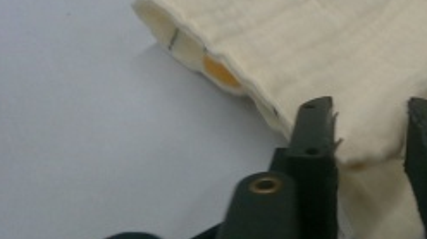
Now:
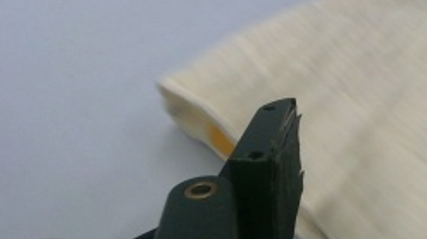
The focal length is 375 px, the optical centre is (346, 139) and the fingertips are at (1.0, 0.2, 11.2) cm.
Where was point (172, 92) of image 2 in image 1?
[163, 15]
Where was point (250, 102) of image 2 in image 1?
[247, 31]
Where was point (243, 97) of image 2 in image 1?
[239, 26]
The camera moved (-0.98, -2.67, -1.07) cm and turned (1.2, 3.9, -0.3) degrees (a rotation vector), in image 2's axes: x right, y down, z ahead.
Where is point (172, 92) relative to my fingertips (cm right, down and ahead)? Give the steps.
Match in image 1: (163, 15)
Lens distortion: small
Corrected for the turn = (163, 15) rotated by (-1.2, -3.9, 0.3) degrees = (132, 18)
Disparity in y = 18 - 92 = -74 px
Pixels from centre = 18 - 139 = -121 px
Depth = (focal length * move down - pixels from centre * move ahead) / disparity = (375 * (-2.67) - (-121) * (-1.07)) / (-74) = (-1001.25 - 129.47) / (-74) = -1130.72 / (-74) = 15.3 cm
Right of the camera = (x - centre x) * depth / focal length = (172 - 346) * 15.3 / 375 = -7.1 cm
Down from the camera = (y - centre y) * depth / focal length = (92 - 139) * 15.3 / 375 = -1.9 cm
From the fingertips = (right, down, depth) - fingertips = (-7.1, -1.9, 15.3) - (1.0, 0.2, 11.2) = (-8.1, -2.1, 4.1) cm
Is that point where the fingertips would close? no
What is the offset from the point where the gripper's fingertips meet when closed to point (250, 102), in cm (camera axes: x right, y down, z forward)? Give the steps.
Match in image 1: (247, 31)
Lens distortion: small
Corrected for the turn = (247, 31) rotated by (-1.2, -3.9, 0.3) degrees = (220, 37)
Disparity in y = 37 - 102 = -65 px
Pixels from centre = 37 - 139 = -102 px
Depth = (focal length * move down - pixels from centre * move ahead) / disparity = (375 * (-2.67) - (-102) * (-1.07)) / (-65) = (-1001.25 - 109.14) / (-65) = -1110.39 / (-65) = 17.1 cm
Right of the camera = (x - centre x) * depth / focal length = (250 - 346) * 17.1 / 375 = -4.4 cm
Down from the camera = (y - centre y) * depth / focal length = (102 - 139) * 17.1 / 375 = -1.7 cm
From the fingertips = (right, down, depth) - fingertips = (-4.4, -1.7, 17.1) - (1.0, 0.2, 11.2) = (-5.4, -1.9, 5.9) cm
Is that point where the fingertips would close? no
